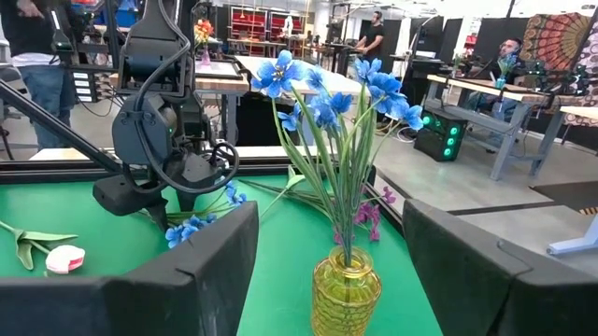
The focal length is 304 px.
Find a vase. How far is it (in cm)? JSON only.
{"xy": [346, 289], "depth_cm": 30.1}
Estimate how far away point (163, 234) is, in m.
0.47
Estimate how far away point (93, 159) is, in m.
0.59
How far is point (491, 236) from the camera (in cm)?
7.4
